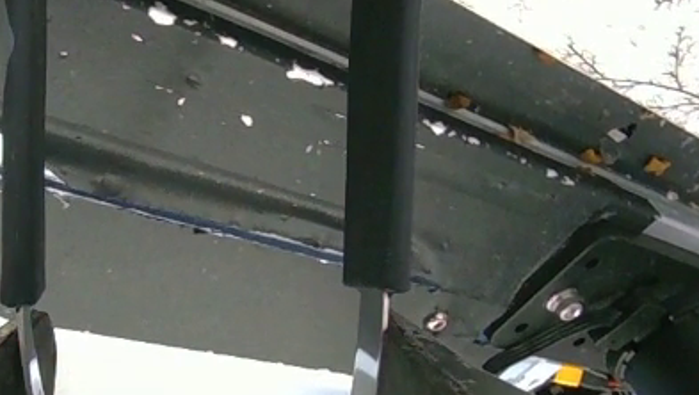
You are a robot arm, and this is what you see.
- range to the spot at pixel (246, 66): 21 cm.
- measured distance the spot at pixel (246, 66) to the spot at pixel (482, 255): 14 cm.
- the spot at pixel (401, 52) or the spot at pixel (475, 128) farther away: The spot at pixel (475, 128).
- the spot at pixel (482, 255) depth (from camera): 31 cm.
